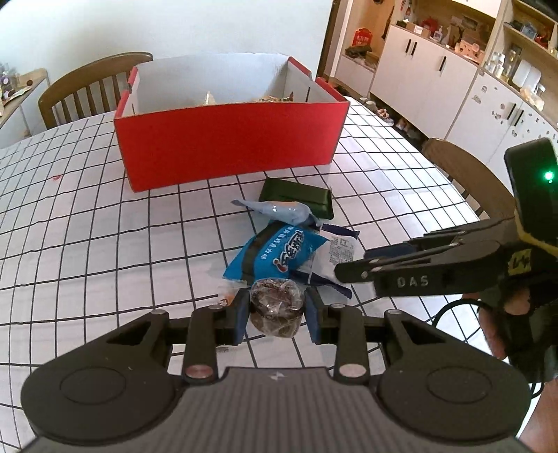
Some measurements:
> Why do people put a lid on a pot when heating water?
A lid keeps the heat in, so the water boils faster.
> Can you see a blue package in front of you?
Yes, there is a blue package on the table.
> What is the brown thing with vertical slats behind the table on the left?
a wooden chair
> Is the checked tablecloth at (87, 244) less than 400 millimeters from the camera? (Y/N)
Y
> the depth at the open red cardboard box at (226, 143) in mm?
285
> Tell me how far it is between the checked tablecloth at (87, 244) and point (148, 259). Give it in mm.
84
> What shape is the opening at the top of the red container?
rectangular
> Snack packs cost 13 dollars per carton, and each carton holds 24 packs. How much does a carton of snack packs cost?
A carton of snack packs costs 13 dollars.
